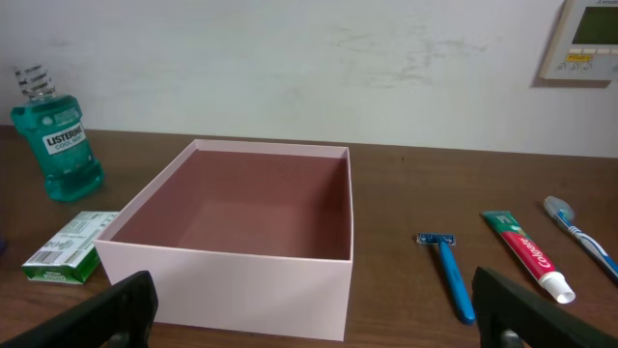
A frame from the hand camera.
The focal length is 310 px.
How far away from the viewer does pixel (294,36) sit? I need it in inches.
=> 21.4 inches.
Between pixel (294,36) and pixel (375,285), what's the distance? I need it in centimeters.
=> 42.9 centimeters.
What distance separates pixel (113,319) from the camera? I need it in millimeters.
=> 76 millimeters.
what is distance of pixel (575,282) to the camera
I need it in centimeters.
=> 32.0 centimeters.
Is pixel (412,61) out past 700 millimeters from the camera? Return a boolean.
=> False
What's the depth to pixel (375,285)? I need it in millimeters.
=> 314 millimeters.
